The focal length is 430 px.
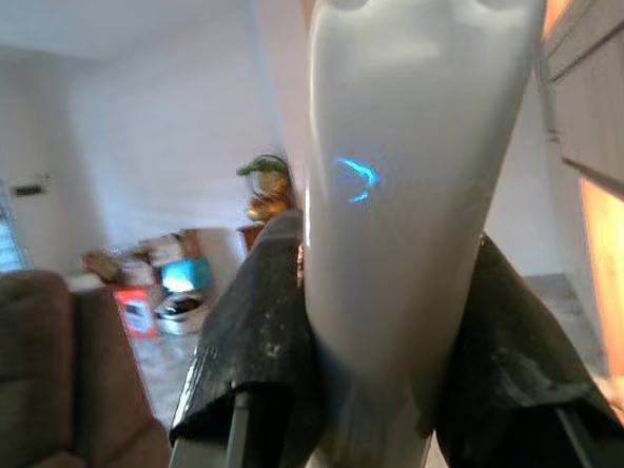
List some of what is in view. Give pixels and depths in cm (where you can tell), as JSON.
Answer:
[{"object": "pale grey handle", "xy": [409, 218]}, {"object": "brown sofa", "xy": [40, 365], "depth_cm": 85.3}]

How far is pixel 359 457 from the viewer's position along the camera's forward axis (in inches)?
2.59

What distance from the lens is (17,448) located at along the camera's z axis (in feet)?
2.72

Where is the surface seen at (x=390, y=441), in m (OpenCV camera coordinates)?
(0.012, 0.031, 0.065)

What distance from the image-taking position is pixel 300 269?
0.06 meters

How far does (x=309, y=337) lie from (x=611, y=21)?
3.911 ft

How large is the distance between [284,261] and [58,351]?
1.00 meters

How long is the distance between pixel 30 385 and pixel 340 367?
1.00 m

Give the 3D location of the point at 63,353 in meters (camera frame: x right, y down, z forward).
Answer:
(-0.522, 0.252, 0.892)

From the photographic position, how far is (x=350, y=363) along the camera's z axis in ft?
0.19

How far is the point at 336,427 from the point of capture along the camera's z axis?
64mm

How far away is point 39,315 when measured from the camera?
0.86 m

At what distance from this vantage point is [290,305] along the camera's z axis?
2.41 inches

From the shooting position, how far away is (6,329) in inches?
33.07
